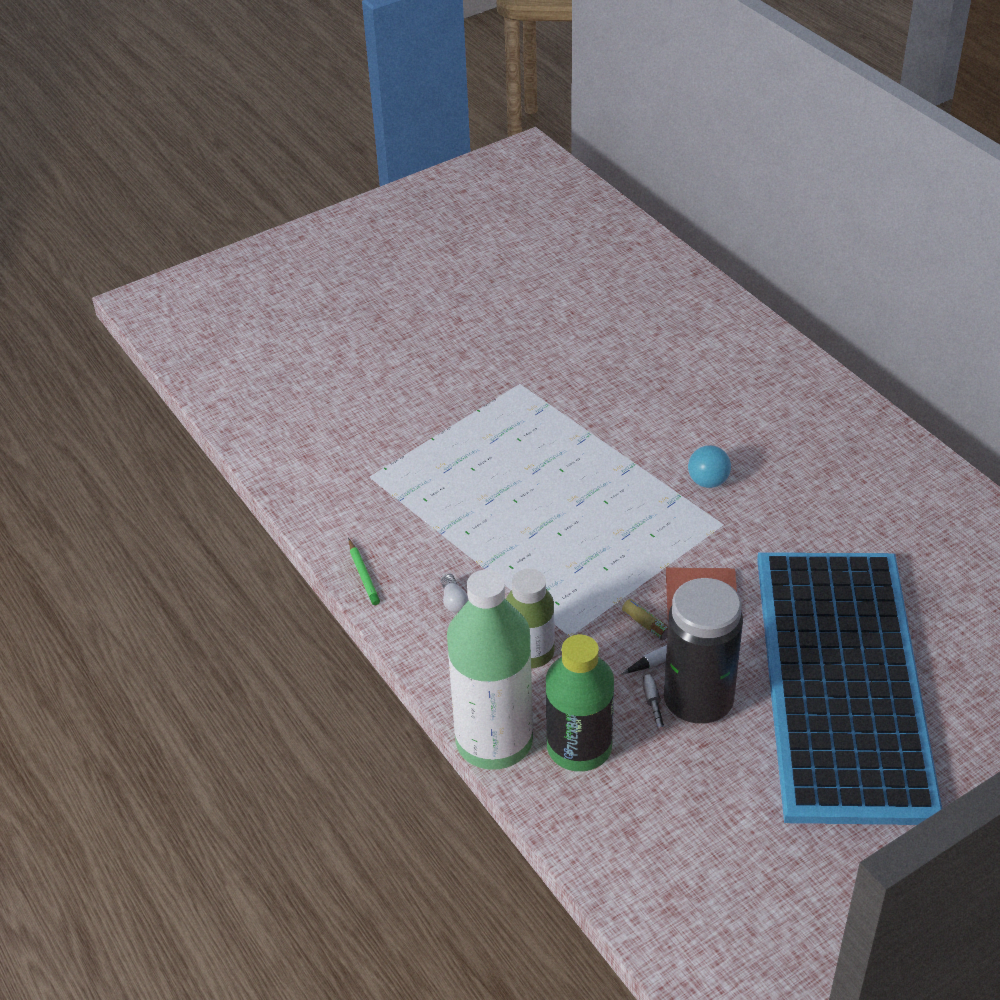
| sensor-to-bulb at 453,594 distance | 1.5 meters. |
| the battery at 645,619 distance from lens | 1.5 meters. |
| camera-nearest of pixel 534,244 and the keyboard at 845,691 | The keyboard at 845,691. |
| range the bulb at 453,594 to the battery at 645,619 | 0.2 meters. |
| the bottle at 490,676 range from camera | 1.3 meters. |
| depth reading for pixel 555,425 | 1.7 meters. |
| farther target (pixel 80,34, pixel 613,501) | Pixel 80,34. |
